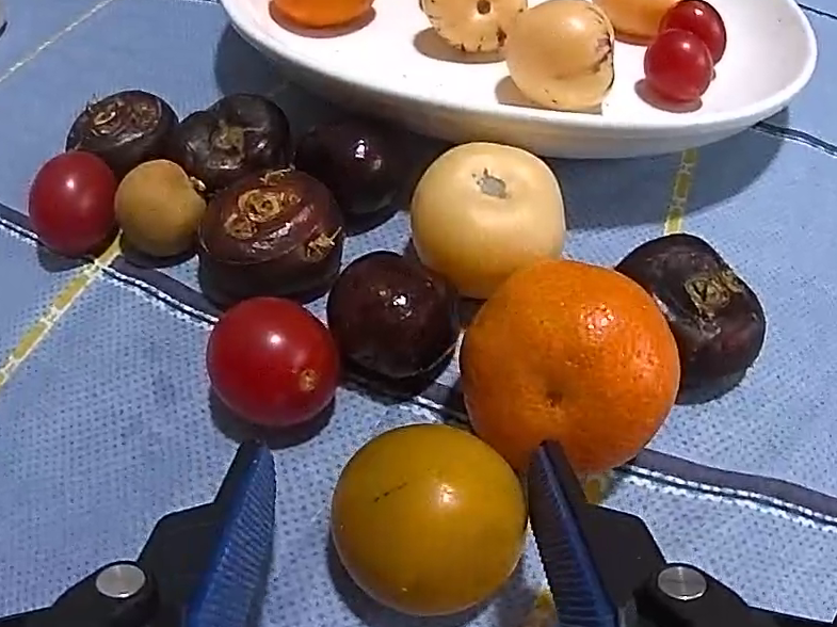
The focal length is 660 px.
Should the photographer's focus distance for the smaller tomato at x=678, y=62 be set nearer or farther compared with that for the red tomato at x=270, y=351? farther
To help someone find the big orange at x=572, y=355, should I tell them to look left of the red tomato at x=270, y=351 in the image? no
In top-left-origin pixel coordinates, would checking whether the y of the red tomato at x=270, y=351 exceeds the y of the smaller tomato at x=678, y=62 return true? yes
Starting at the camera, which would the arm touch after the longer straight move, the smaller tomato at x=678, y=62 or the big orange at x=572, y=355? the smaller tomato
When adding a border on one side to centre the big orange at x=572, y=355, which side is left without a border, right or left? left
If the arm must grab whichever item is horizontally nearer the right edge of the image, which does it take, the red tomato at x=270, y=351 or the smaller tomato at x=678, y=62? the smaller tomato
